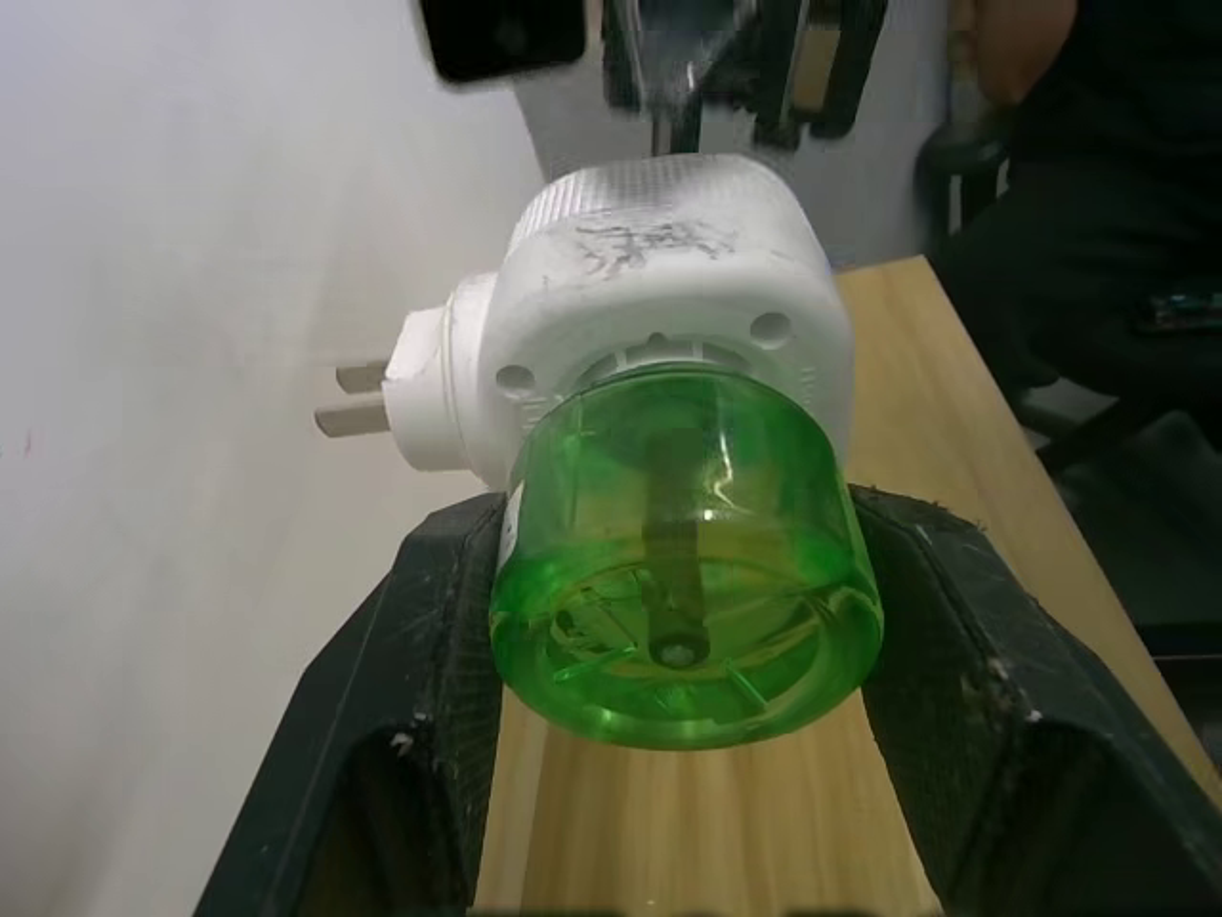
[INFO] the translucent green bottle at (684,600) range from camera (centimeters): 8
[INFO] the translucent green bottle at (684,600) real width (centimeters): 4
